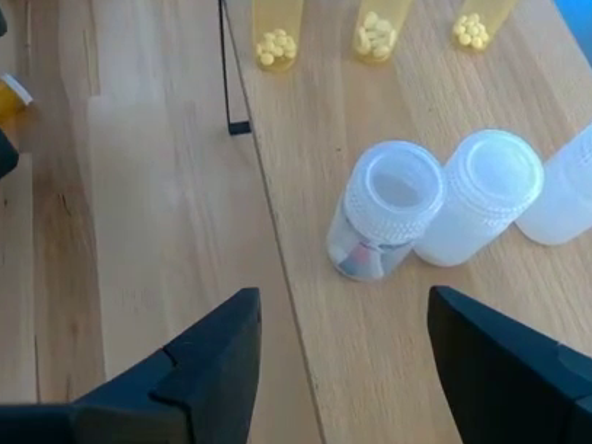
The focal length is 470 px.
Cropping away the lower part of the picture bit by bit, which of the cap seen at column 396, row 189 or the yellow medicine bottle seen at column 274, row 10 is the last to remain?
the yellow medicine bottle
Seen from the reverse side of a transparent slide of this photo, which side of the yellow medicine bottle seen at column 274, row 10 is the cap seen at column 396, row 189 on: right or left?
left
Once the picture is given a quarter turn to the right, is the yellow medicine bottle seen at column 274, row 10 positioned higher or lower than the cap seen at column 396, row 189?
higher
